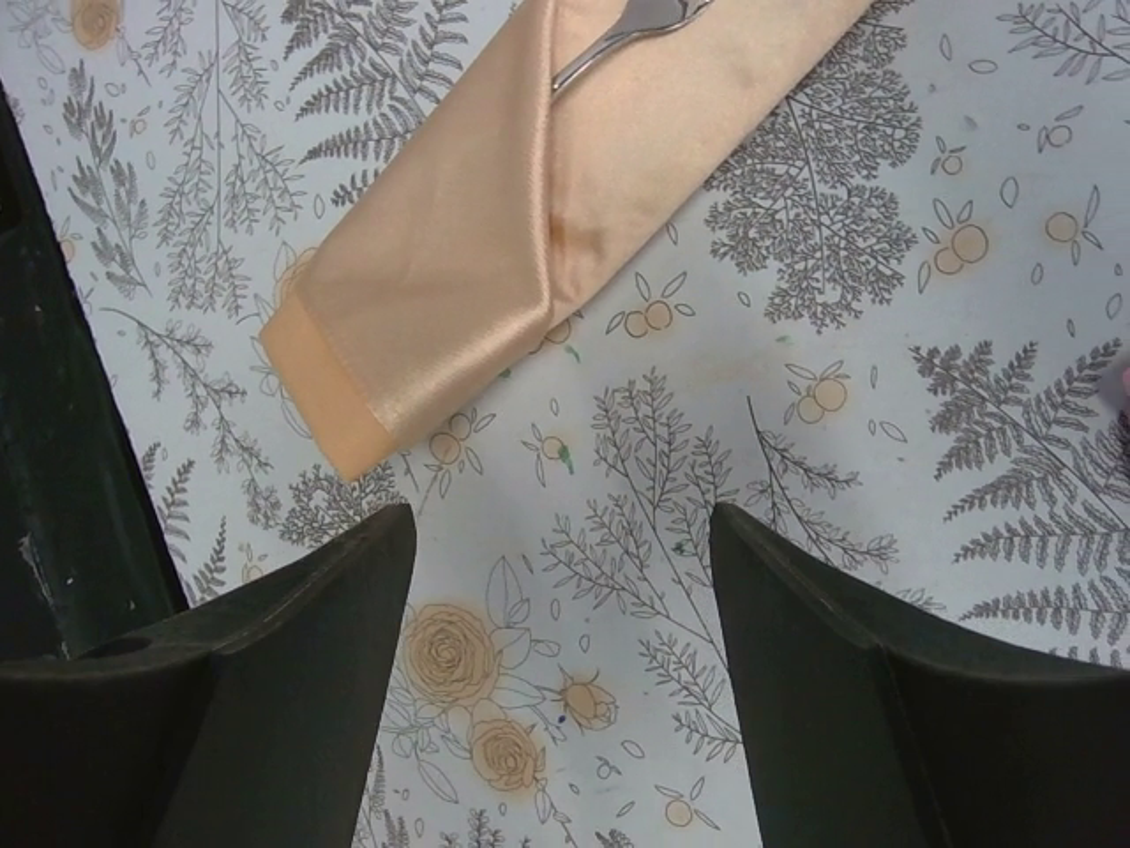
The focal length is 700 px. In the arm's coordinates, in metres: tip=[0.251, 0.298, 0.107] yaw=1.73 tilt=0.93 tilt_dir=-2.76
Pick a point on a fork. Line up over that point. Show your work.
Fork: at (625, 30)
Where the gripper would land: (638, 494)
Gap right in the image ~ 0.000 m
Gap up in the image ~ 0.149 m
Image right, in the arm's axes = (cos(yaw), sin(yaw)) = (cos(1.73), sin(1.73)) = (-0.159, 0.987)
Image up, in the arm's axes = (-sin(yaw), cos(yaw)) = (-0.987, -0.159)
Move = gap right * image right + gap up * image up = 0.000 * (-0.159, 0.987) + 0.149 * (-0.987, -0.159) = (-0.147, -0.024) m
New position = tip + move = (0.251, 0.298) + (-0.147, -0.024) = (0.104, 0.274) m
Length of the move = sqrt((-0.147)**2 + (-0.024)**2) = 0.149 m
Already lined up (within 0.02 m)? 0.149 >= 0.02, so no
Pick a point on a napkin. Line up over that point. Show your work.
Napkin: at (519, 198)
Where the gripper would land: (638, 494)
Gap right in the image ~ -0.033 m
Gap up in the image ~ 0.095 m
Image right, in the arm's axes = (cos(yaw), sin(yaw)) = (cos(1.73), sin(1.73)) = (-0.159, 0.987)
Image up, in the arm's axes = (-sin(yaw), cos(yaw)) = (-0.987, -0.159)
Move = gap right * image right + gap up * image up = -0.033 * (-0.159, 0.987) + 0.095 * (-0.987, -0.159) = (-0.089, -0.048) m
New position = tip + move = (0.251, 0.298) + (-0.089, -0.048) = (0.162, 0.250) m
Length of the move = sqrt((-0.089)**2 + (-0.048)**2) = 0.101 m
Already lined up (within 0.02 m)? 0.101 >= 0.02, so no
